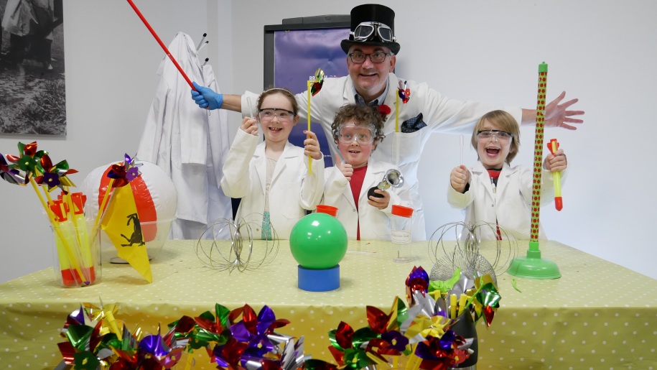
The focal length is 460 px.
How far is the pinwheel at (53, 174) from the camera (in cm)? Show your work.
Opposite edges: (39, 171), (78, 171)
Real span ≈ 10.4 cm
Apparent span = 78 - 39 = 39 px
Distance = focal length · real span / apparent span = 460 · 10.4 / 39 = 122.7 cm
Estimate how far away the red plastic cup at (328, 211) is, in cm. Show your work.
Opposite edges: (316, 207), (337, 212)
Real span ≈ 7.7 cm
Apparent span = √((337 - 316)² + (212 - 207)²) = 22 px
Distance = focal length · real span / apparent span = 460 · 7.7 / 22 = 161.0 cm
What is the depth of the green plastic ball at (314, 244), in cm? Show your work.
Opposite edges: (288, 240), (348, 240)
Real span ≈ 15.4 cm
Apparent span = 348 - 288 = 60 px
Distance = focal length · real span / apparent span = 460 · 15.4 / 60 = 118.1 cm
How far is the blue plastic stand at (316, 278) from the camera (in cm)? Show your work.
Opposite edges: (297, 278), (340, 278)
Real span ≈ 11.1 cm
Apparent span = 340 - 297 = 43 px
Distance = focal length · real span / apparent span = 460 · 11.1 / 43 = 118.7 cm
